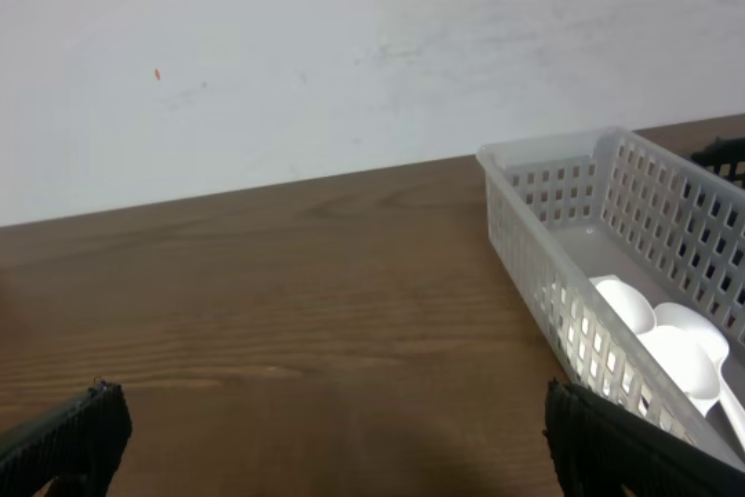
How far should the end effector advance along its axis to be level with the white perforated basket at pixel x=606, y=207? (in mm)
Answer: 307 mm.
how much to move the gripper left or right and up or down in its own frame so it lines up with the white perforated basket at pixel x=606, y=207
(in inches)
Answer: 9.8 in right / 2.8 in down.
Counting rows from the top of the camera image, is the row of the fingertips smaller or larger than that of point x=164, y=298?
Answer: Larger.
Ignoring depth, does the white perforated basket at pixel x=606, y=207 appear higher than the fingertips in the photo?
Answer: Yes.
